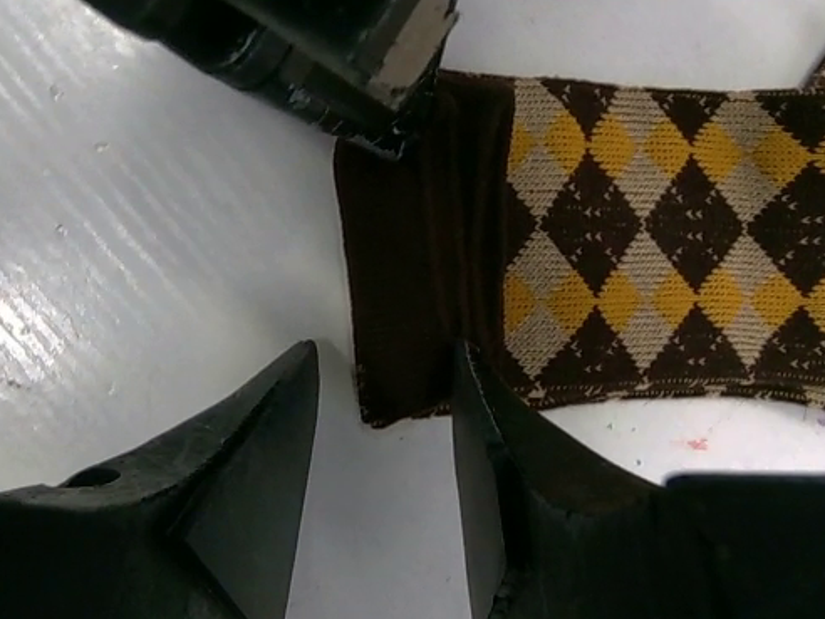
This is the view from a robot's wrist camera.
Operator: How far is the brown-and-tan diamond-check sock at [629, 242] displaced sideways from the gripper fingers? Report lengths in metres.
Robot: right: 0.062 m
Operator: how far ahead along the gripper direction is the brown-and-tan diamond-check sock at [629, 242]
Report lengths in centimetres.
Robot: 3.5 cm
